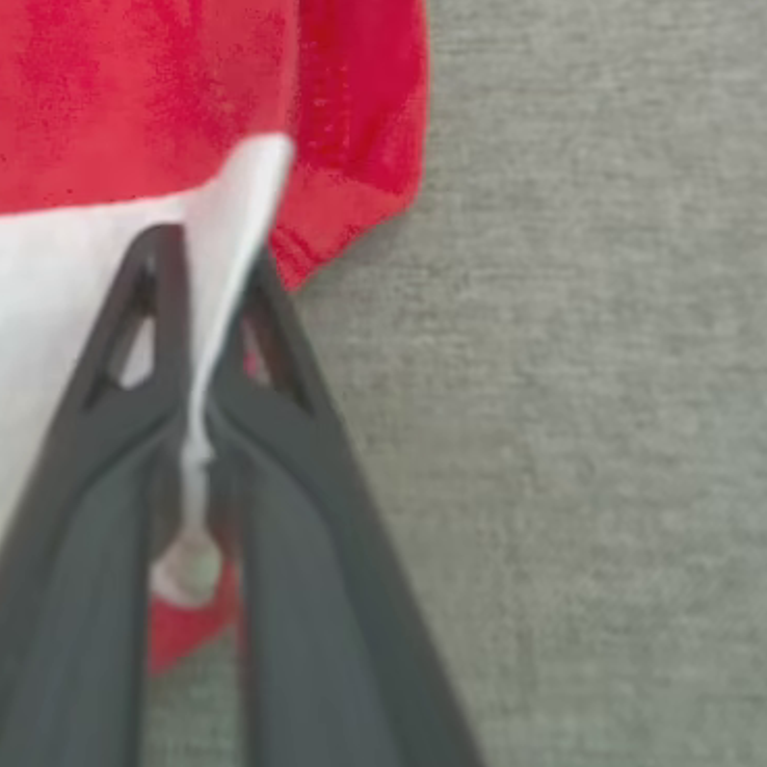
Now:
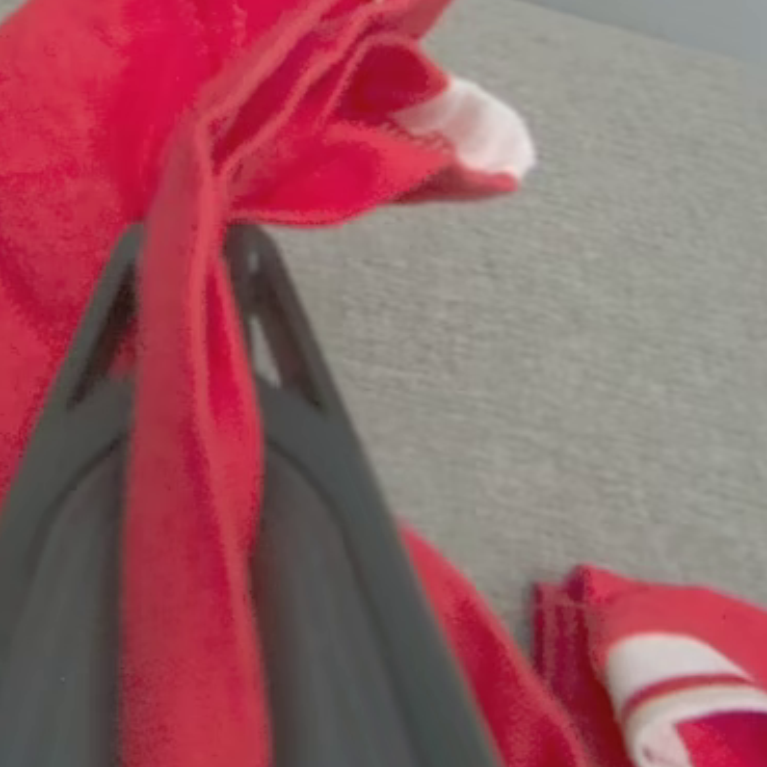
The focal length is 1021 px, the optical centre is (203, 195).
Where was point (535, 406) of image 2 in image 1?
out of view
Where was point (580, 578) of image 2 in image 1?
out of view
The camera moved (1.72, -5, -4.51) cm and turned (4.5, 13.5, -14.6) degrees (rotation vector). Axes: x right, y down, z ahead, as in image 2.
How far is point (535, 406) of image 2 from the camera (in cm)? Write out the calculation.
Same point in image 1: out of view, so can't triangulate
Depth by eye ≈ 23.0 cm
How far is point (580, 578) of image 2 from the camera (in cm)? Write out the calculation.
Same point in image 1: out of view, so can't triangulate
Depth by eye ≈ 19.0 cm
